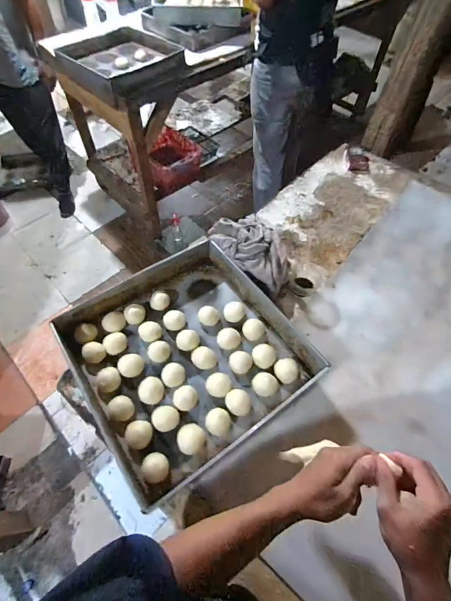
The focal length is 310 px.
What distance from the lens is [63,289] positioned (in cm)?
192.9

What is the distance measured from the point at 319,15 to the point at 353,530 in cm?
169.4

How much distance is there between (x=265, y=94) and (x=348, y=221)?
91.1 cm

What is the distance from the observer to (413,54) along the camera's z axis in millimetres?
919

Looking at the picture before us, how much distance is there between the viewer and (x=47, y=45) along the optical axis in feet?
4.993

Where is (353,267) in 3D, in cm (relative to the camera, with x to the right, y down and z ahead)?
(34.6, -8.8, 86.8)

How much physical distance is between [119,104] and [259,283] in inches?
44.49

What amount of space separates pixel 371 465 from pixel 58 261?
211.6 centimetres

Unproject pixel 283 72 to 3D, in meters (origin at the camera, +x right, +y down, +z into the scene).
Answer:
(0.250, -1.000, 1.399)

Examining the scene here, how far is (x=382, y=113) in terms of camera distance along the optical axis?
107.1cm

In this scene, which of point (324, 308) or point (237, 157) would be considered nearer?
point (324, 308)

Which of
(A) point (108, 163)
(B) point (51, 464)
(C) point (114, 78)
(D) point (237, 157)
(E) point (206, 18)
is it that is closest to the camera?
(C) point (114, 78)

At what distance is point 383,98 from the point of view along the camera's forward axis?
41.53 inches

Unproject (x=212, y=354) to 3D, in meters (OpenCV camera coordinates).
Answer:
(-0.029, 0.117, 0.676)

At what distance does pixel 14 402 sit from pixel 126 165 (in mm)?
1541

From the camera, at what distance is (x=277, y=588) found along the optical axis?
0.488 m

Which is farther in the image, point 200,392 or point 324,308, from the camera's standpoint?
point 324,308

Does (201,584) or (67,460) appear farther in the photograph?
(67,460)

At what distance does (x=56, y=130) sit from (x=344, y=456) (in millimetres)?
2486

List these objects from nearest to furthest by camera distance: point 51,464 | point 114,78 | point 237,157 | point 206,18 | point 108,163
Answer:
point 114,78 → point 51,464 → point 206,18 → point 108,163 → point 237,157

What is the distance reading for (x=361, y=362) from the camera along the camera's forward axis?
2.305 feet

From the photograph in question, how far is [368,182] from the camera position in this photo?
1.058m

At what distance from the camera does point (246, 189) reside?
2.402m
